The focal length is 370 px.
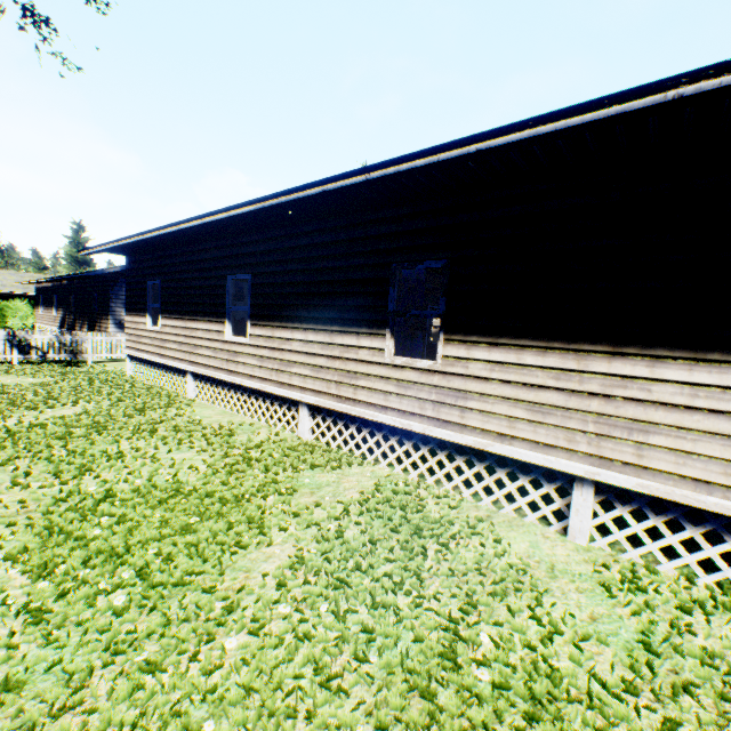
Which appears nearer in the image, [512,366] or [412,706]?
[412,706]

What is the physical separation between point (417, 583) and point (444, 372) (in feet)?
9.21

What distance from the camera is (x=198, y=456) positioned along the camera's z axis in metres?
6.31

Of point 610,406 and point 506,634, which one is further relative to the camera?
point 610,406

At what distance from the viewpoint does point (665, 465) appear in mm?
3818

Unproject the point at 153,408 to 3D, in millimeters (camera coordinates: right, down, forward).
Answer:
(-5285, 1068, 9117)

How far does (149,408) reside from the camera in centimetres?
921

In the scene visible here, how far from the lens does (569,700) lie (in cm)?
245

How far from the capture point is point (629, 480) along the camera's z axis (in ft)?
12.9

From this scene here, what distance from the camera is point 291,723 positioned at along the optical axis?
7.20 ft

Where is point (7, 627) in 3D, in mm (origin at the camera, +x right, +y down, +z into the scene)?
(-2721, 1992, 2777)

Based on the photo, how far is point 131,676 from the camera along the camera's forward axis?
242cm

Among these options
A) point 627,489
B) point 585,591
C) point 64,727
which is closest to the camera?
point 64,727

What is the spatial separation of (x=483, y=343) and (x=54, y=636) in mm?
5098

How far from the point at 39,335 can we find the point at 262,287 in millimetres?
13188

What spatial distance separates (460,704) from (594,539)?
2990mm

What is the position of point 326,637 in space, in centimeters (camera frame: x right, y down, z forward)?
(-30, 209, 280)

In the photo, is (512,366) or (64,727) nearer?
(64,727)

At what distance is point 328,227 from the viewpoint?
6.79 metres

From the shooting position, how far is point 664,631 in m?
3.12

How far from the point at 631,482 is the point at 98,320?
25.8m

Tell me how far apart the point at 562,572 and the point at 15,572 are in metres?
5.29

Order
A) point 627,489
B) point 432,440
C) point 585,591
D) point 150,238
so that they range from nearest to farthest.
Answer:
point 585,591 < point 627,489 < point 432,440 < point 150,238
